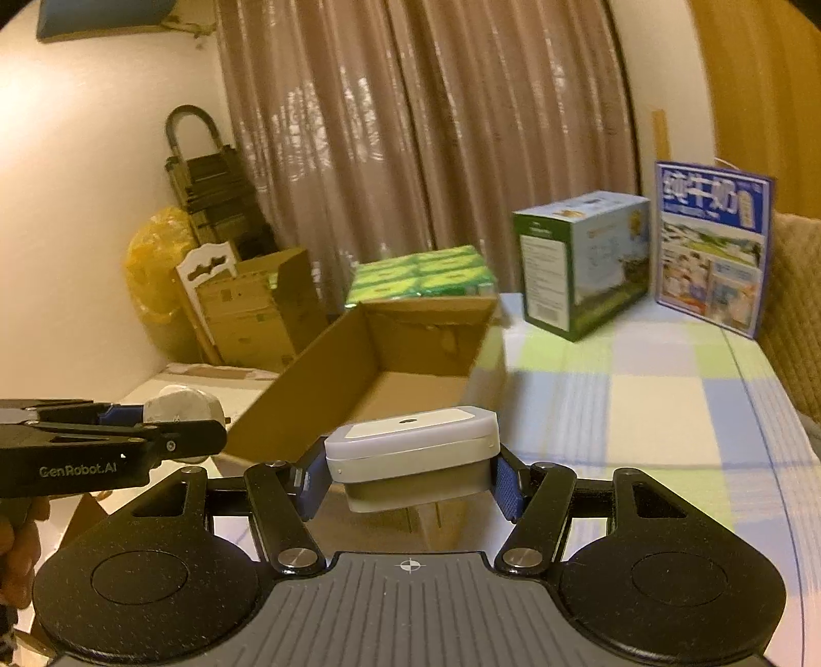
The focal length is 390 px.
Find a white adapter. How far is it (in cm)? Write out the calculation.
Position in the image: (423, 457)
Edges: (330, 473), (499, 445)
Span in the image = √((499 − 330)² + (473 − 445)²) = 171 px
Physical span ≈ 5.2 cm
Depth = focal length × physical span ÷ span in the image = 390 × 5.2 ÷ 171 = 11.9 cm
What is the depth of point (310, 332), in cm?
140.6
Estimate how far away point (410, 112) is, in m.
1.353
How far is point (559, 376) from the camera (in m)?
0.530
